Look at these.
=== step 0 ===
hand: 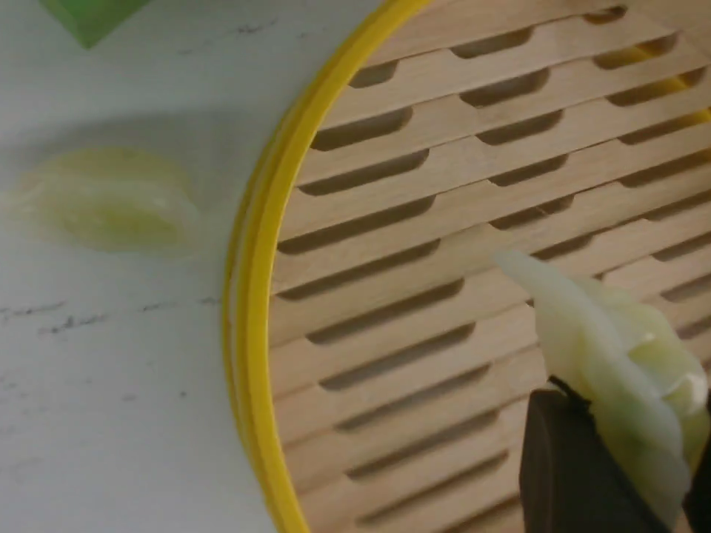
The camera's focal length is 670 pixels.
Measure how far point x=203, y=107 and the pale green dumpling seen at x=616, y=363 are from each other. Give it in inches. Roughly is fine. 7
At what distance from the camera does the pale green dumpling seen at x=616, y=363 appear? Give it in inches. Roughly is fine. 4
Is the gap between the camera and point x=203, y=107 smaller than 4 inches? No
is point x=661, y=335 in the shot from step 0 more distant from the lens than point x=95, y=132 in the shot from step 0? No
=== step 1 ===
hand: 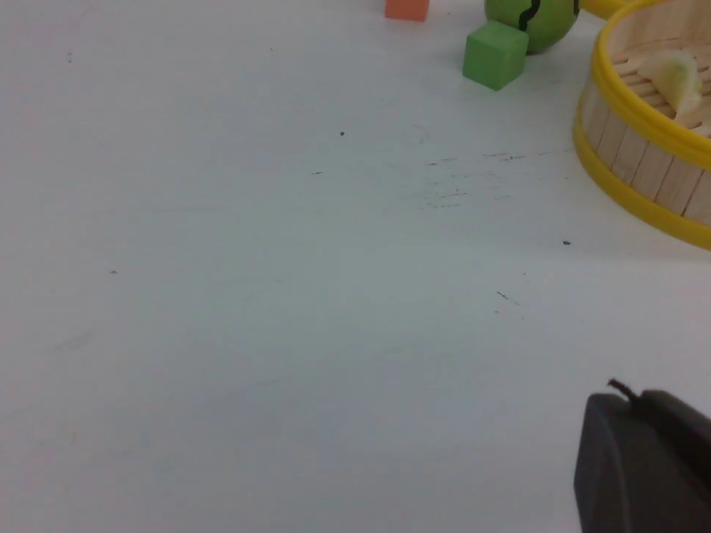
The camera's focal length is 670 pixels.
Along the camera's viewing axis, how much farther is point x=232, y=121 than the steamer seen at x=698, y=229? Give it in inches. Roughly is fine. 4
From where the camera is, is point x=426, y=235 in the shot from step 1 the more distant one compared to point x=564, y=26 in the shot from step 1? No
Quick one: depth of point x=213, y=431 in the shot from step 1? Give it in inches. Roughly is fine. 12
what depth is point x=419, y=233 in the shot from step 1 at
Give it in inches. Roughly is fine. 16
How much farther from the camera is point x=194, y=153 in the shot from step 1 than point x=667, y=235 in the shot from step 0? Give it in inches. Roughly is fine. 9
